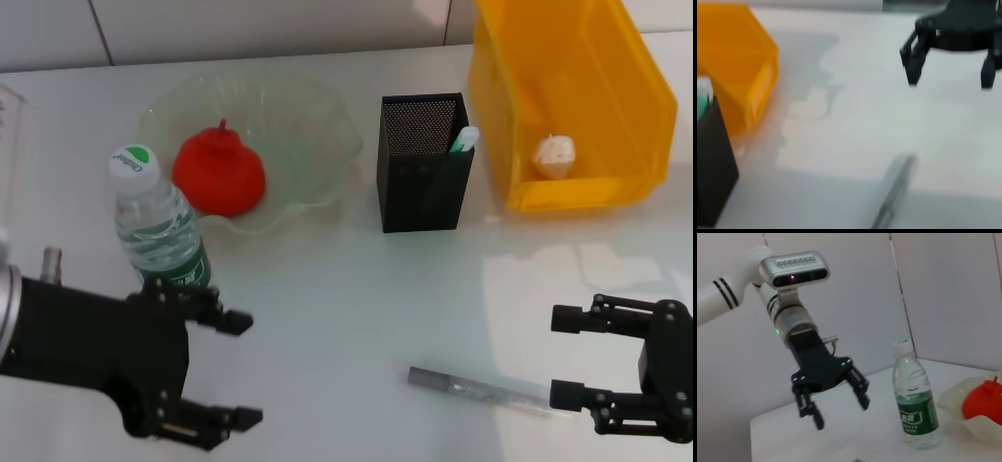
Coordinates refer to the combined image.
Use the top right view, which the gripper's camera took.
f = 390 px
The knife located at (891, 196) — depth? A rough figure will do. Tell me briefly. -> 0.37 m, roughly.
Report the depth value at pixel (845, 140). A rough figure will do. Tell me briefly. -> Maybe 0.46 m.
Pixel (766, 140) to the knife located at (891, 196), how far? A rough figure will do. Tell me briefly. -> Close to 0.17 m.
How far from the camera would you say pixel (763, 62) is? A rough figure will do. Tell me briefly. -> 0.51 m or so.
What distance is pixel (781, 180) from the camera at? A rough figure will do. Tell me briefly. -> Close to 0.41 m.
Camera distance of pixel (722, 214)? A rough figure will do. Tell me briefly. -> 0.38 m, roughly.
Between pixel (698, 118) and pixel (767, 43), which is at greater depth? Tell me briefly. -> Pixel (767, 43) is further away.
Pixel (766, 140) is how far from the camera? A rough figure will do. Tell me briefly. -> Close to 0.46 m.
